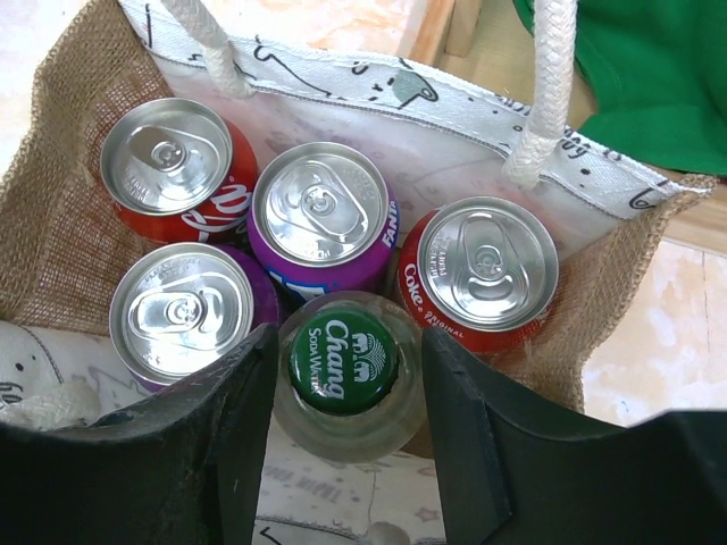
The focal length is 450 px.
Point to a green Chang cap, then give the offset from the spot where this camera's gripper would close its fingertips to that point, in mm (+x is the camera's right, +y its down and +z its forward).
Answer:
(342, 361), offset (-3, 7, -6)

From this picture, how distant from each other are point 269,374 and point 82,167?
11.2cm

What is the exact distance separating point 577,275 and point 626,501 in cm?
13.9

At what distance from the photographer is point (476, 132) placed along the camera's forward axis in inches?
6.32

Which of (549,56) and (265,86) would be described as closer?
(549,56)

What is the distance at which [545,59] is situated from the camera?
118 mm

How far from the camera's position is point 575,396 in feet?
0.401

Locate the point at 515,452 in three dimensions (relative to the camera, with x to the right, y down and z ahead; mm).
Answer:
(23, 27, 67)

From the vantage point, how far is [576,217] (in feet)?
0.551

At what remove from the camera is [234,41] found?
5.91 inches

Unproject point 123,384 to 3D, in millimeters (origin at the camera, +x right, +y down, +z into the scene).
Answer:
(-96, 43, 177)

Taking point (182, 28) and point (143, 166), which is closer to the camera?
point (182, 28)

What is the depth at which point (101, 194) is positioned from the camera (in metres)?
0.184

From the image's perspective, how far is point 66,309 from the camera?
177 mm

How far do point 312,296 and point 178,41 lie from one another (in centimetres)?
10.7

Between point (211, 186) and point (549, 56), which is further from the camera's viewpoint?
point (211, 186)

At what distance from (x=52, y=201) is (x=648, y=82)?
0.340m

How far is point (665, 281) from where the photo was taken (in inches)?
11.22
